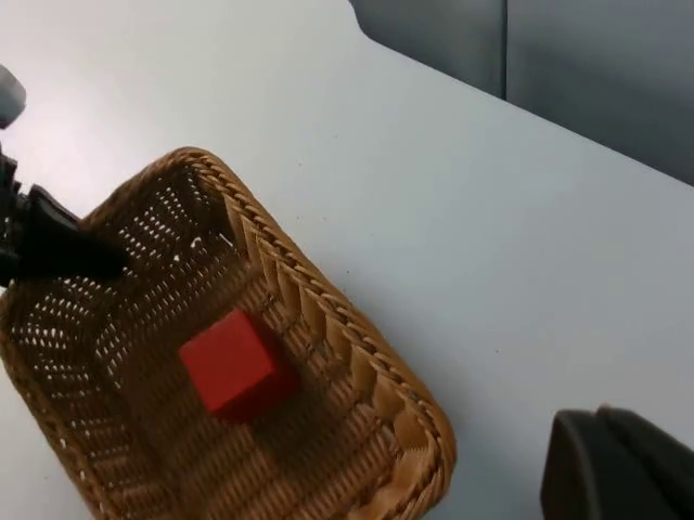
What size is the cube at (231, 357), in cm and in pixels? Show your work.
Actual span ≈ 7.0 cm
Endpoints: (211, 326), (267, 410)
Span in pixels = sqrt((267 - 211)^2 + (410 - 326)^2) = 101 px
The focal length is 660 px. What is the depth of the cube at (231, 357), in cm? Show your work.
Distance from the camera = focal length * actual span / span in pixels = 660 * 7.0 / 101 = 45.7 cm
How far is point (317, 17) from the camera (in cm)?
63.8
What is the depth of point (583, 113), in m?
0.585
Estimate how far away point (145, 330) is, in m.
0.516
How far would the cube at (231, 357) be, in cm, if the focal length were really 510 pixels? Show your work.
Distance from the camera = focal length * actual span / span in pixels = 510 * 7.0 / 101 = 35.3 cm
